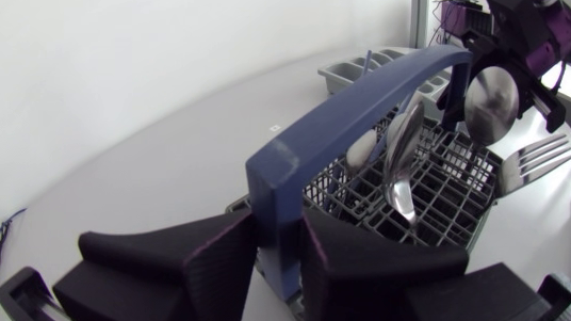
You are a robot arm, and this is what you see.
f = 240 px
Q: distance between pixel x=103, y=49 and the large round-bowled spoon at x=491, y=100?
66 centimetres

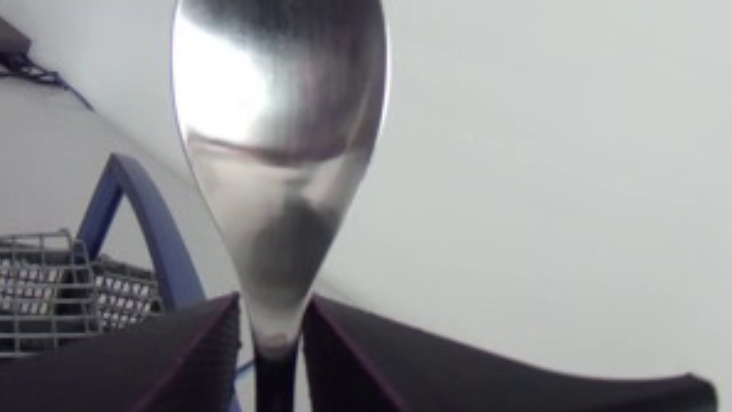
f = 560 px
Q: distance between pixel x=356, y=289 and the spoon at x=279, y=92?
72 centimetres

